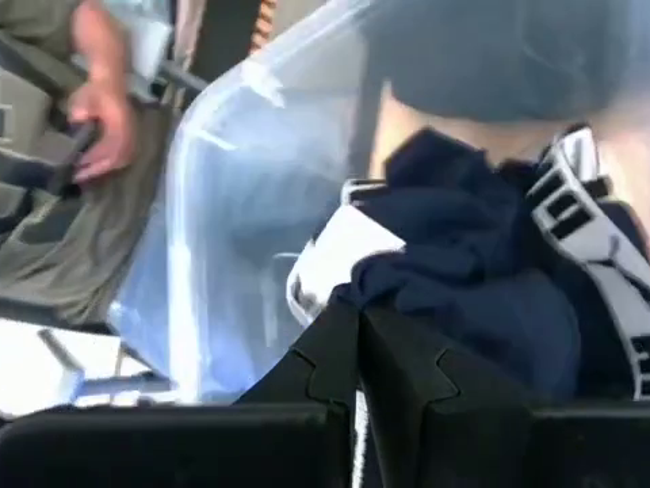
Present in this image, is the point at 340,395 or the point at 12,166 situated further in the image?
the point at 12,166

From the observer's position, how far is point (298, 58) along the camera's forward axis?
0.685 feet

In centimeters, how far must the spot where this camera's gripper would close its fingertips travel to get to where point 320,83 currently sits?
15.3

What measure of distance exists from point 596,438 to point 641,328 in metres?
0.116

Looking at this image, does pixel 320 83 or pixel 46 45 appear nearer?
pixel 320 83

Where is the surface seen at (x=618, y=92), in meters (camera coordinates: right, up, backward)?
(0.165, 0.085, -0.244)

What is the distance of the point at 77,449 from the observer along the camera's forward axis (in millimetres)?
33

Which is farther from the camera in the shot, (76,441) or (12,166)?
(12,166)

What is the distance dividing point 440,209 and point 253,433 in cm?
10.6

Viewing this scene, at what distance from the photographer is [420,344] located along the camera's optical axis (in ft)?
0.253

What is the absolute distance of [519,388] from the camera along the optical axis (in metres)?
0.064

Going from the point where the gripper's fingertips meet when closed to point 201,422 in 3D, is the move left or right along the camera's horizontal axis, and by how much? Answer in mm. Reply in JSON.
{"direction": "left", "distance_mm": 20}

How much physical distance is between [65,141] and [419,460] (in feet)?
1.912

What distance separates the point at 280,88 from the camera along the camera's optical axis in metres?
0.220

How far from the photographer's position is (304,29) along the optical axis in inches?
8.01

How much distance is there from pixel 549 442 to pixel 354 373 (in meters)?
0.036

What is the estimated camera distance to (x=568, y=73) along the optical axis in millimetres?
245

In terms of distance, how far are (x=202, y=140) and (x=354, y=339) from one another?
0.171 m

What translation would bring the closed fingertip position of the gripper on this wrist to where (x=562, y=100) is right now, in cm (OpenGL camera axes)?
(12.8, 10.2, -14.5)

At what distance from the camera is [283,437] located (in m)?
0.034

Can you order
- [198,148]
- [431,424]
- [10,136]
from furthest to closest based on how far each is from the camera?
1. [10,136]
2. [198,148]
3. [431,424]

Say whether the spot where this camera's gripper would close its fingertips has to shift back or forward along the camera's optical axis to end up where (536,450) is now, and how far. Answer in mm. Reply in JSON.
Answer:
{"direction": "back", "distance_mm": 72}

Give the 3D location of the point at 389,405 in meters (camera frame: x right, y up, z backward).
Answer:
(0.012, -0.029, -0.080)

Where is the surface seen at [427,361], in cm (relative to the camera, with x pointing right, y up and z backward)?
(1.6, -1.9, -7.1)

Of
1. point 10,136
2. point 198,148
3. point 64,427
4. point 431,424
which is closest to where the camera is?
point 64,427

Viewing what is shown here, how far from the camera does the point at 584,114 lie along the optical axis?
25.4cm

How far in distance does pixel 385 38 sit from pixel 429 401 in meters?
0.195
